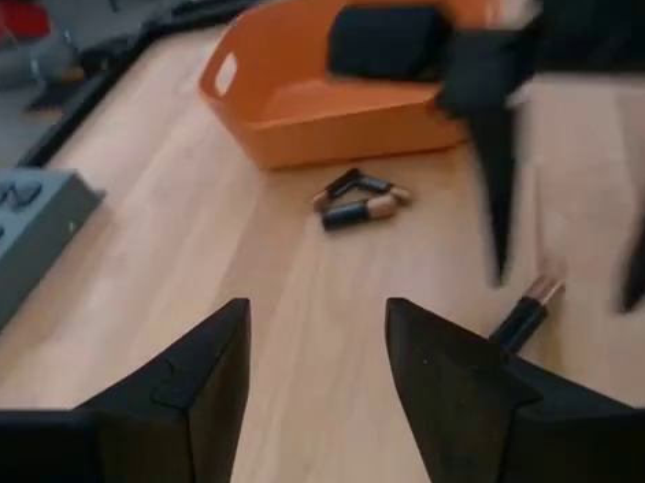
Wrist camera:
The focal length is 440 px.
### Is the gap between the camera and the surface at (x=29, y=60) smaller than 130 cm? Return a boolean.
False

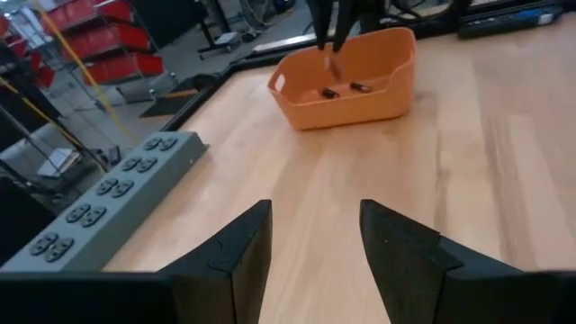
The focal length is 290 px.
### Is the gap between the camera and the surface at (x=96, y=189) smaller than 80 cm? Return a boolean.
True

